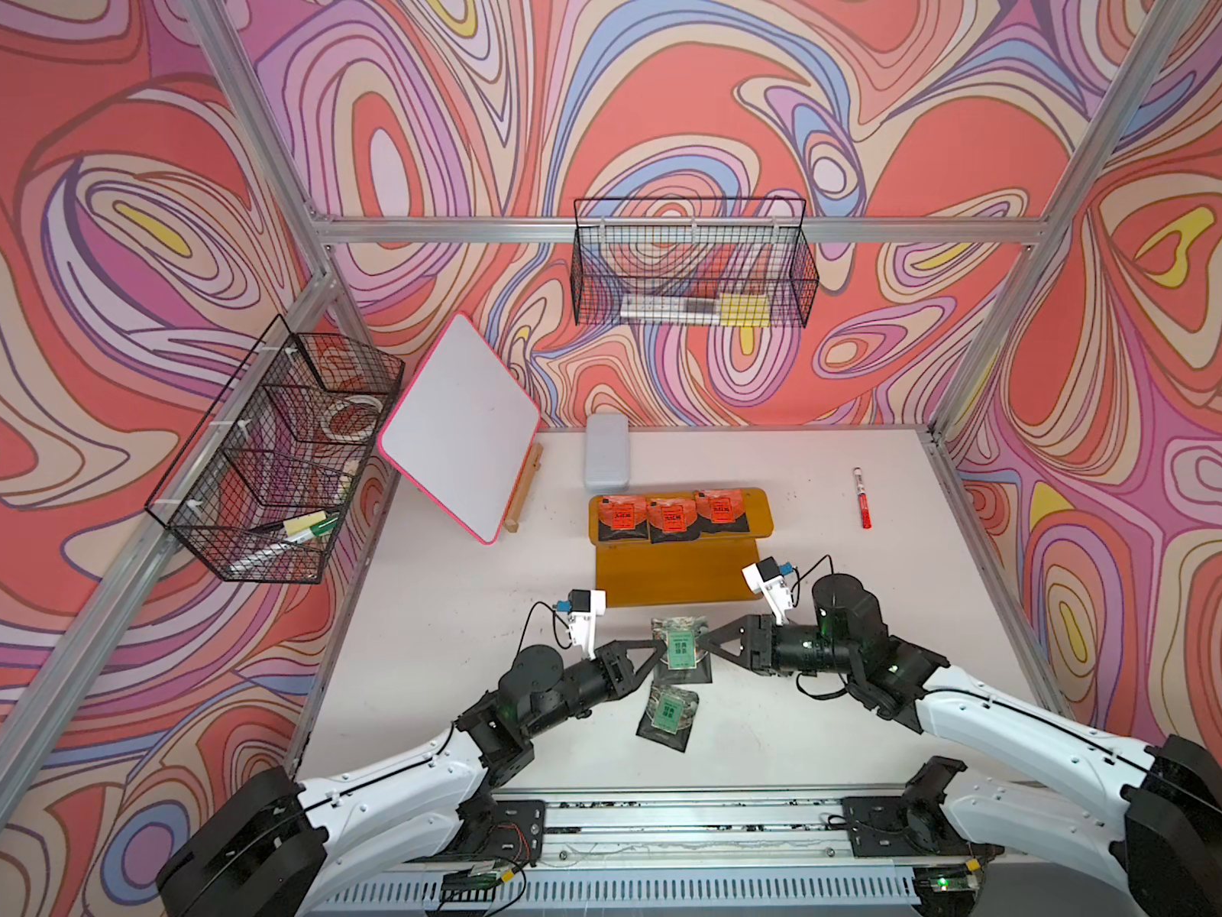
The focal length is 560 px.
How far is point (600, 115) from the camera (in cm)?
81.0
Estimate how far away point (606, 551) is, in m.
1.03
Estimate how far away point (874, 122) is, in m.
0.82
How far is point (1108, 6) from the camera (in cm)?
71.4
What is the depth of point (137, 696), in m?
0.61
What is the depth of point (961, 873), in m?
0.72
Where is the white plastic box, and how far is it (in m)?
(606, 442), 1.183 m
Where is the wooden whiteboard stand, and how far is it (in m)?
(520, 497), 1.050 m
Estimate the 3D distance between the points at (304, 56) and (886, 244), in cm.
90.3
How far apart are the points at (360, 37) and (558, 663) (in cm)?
83.9
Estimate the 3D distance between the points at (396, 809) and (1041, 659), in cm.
100.1
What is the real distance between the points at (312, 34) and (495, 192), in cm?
27.9
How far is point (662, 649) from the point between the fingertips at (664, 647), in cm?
0.7
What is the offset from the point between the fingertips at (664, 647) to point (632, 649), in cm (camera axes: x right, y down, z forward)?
-4.3, -0.6, -2.8
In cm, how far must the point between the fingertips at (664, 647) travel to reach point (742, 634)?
11.5
